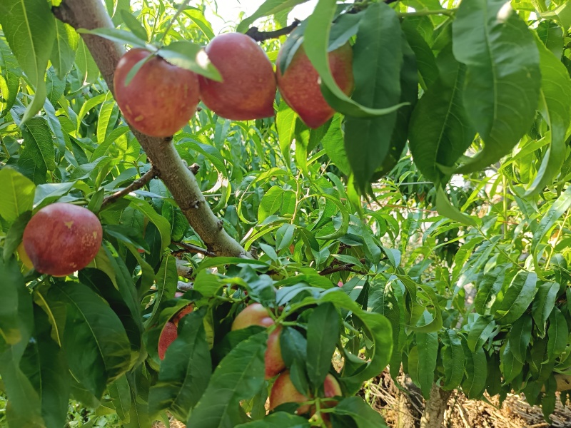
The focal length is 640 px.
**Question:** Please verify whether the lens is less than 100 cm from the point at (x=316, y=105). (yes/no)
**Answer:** Yes.

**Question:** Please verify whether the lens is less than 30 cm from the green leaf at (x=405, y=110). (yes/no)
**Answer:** No.

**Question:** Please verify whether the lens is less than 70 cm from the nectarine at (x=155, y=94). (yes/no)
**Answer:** Yes.

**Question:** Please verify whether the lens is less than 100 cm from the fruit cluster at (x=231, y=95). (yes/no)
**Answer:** Yes.

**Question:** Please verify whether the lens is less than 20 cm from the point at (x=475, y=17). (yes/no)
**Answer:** No.

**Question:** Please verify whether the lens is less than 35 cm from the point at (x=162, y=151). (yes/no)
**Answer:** No.

